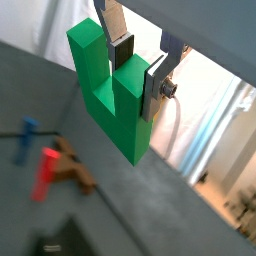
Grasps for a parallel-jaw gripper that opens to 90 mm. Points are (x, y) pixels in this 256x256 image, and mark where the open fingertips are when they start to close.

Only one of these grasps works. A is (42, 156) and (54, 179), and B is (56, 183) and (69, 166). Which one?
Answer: A

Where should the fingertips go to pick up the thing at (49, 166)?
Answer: [[36, 163], [57, 171]]

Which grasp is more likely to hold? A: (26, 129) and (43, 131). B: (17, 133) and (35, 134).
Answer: B

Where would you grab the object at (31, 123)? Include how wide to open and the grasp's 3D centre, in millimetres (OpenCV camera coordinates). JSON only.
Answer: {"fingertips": [[17, 130], [37, 137]], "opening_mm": 44, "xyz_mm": [-240, 9, 382]}

